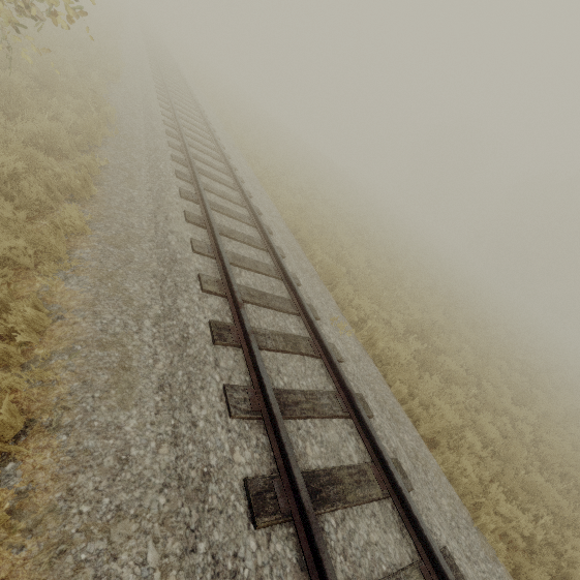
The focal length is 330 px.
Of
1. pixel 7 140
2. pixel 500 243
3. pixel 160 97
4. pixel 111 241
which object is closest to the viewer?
pixel 111 241

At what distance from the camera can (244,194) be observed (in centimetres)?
970

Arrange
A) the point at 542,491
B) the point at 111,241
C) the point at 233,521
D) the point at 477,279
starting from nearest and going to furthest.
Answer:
1. the point at 233,521
2. the point at 111,241
3. the point at 542,491
4. the point at 477,279

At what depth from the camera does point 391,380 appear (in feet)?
23.5

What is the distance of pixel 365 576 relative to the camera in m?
3.14

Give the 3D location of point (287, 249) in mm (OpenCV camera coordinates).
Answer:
(-38, -1106, 9074)

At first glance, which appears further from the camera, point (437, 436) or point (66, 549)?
point (437, 436)

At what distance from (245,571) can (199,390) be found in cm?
172

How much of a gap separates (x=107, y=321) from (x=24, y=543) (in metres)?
2.16

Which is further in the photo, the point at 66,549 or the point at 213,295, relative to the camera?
the point at 213,295

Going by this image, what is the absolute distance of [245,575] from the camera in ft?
8.66

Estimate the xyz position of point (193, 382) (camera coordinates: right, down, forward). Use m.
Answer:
(-1.09, 1.05, 3.85)

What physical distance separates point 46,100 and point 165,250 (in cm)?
562

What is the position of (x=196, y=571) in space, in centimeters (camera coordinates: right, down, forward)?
(-71, 216, 259)

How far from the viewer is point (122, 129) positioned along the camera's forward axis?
9081mm

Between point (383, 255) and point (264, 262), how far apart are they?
1144 centimetres

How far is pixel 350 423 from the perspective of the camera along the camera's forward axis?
15.6 ft

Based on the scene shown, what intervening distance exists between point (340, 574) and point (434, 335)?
927 centimetres

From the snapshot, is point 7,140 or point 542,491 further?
point 542,491

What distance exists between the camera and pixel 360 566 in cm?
319

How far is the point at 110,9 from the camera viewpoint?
29.1 m
